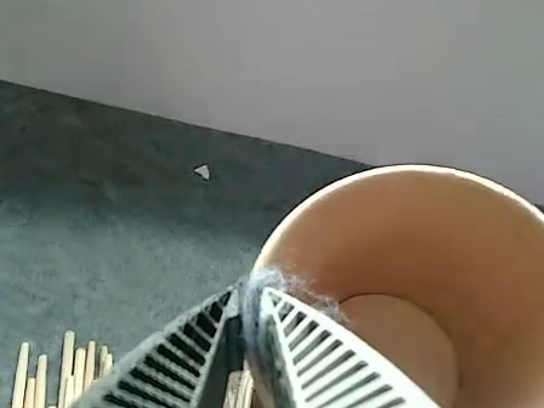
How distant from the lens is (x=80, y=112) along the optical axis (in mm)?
385

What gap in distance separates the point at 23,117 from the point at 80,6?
0.082 metres

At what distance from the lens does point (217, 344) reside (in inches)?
4.40

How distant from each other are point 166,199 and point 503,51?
10.09 inches

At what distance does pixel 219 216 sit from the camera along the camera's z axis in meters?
0.376

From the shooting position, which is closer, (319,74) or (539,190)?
(319,74)

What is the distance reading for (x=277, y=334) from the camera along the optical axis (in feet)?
0.365

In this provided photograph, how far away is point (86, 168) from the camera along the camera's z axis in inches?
14.38

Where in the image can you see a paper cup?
(463, 326)

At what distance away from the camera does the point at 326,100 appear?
1.412 feet

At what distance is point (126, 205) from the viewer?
1.181 ft

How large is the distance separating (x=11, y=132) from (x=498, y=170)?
408 mm

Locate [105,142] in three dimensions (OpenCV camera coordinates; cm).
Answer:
(-11.4, -4.2, 37.9)

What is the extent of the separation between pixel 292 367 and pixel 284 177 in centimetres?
31.3

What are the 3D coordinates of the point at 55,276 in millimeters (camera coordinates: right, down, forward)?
(-127, 42, 324)

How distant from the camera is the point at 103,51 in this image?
38.5cm

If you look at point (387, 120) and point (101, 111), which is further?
point (387, 120)

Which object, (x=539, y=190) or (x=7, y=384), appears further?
(x=539, y=190)
